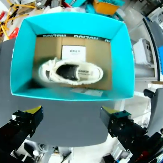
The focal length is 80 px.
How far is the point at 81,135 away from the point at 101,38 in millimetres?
524

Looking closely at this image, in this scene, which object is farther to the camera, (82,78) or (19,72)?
(82,78)

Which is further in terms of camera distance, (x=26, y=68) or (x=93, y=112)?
(x=93, y=112)

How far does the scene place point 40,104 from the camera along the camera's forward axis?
0.331 m

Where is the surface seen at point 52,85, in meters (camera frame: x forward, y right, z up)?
(0.332, -0.127, -0.018)

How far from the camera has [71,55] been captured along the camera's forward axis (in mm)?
342

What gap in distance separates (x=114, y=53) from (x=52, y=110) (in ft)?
1.315

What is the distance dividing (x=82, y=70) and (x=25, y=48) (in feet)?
0.829

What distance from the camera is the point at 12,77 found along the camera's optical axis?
17.1 centimetres

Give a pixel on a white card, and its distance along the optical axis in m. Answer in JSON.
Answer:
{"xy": [73, 53], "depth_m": 0.343}

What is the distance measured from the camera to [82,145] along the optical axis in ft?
1.209

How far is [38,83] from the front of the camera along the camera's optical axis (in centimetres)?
32.1

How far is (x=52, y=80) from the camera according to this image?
0.278m

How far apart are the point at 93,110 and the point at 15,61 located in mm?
390

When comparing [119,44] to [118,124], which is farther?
[119,44]

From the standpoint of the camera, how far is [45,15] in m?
0.183

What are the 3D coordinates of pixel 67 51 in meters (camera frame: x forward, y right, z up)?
(0.339, -0.062, 0.139)

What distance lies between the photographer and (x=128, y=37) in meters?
0.214
